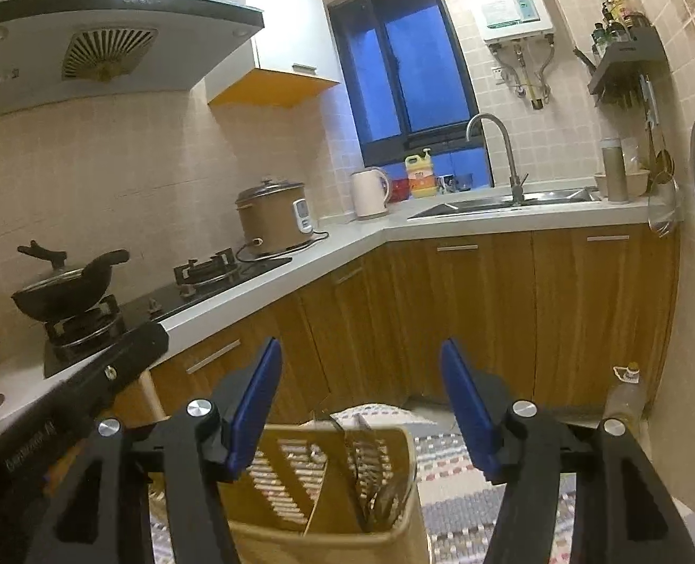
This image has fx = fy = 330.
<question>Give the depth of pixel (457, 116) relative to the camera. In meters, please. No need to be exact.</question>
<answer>About 1.43 m.</answer>
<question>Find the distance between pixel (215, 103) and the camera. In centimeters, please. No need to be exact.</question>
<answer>The camera is 120 cm from pixel (215, 103).</answer>
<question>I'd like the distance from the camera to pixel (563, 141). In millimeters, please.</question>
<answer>1115 mm.</answer>
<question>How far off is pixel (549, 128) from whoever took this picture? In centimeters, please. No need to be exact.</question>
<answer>It's 113 cm away.</answer>
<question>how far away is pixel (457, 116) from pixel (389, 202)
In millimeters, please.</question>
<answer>~588 mm</answer>
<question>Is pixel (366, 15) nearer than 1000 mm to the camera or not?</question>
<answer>No.</answer>
